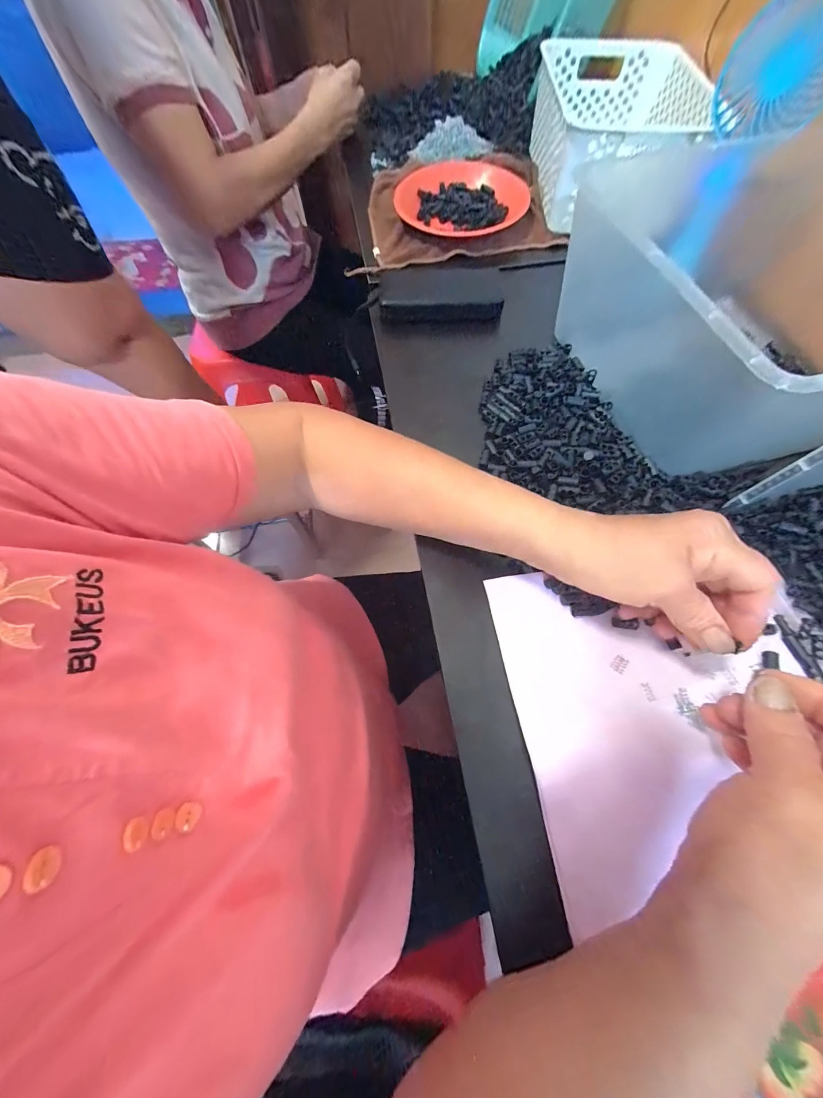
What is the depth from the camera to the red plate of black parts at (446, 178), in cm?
54.3
